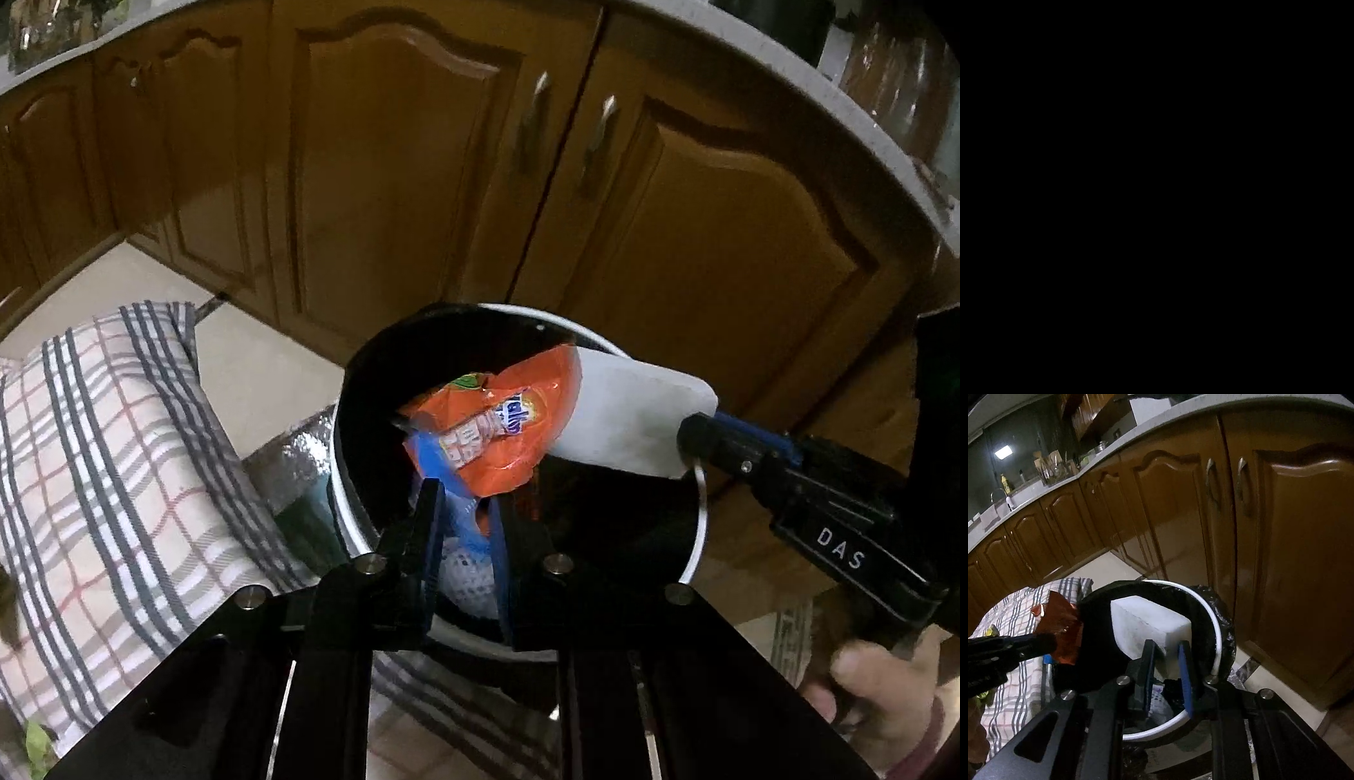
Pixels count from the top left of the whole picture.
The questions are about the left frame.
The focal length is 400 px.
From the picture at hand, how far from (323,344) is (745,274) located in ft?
2.462

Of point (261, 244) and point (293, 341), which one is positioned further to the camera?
point (293, 341)

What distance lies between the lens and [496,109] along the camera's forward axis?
348 millimetres

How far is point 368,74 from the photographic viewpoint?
0.357m

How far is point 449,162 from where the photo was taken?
1.359ft

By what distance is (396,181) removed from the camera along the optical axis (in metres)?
0.457

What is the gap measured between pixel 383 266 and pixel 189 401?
417mm

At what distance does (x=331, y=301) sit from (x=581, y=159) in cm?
49.5

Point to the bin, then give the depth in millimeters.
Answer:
(693,545), 171 millimeters

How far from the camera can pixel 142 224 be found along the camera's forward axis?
30.65 inches

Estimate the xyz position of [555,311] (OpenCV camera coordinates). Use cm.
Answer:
(9.7, -10.2, 50.5)

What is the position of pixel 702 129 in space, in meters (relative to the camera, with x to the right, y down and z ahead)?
(0.221, -0.252, 0.282)

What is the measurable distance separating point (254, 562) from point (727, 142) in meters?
0.482

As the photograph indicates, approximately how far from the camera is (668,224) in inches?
14.46

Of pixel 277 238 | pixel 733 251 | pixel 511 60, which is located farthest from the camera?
pixel 277 238

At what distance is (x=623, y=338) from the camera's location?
0.489 metres

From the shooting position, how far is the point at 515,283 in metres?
0.501

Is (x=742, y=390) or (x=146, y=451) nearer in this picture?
(x=146, y=451)
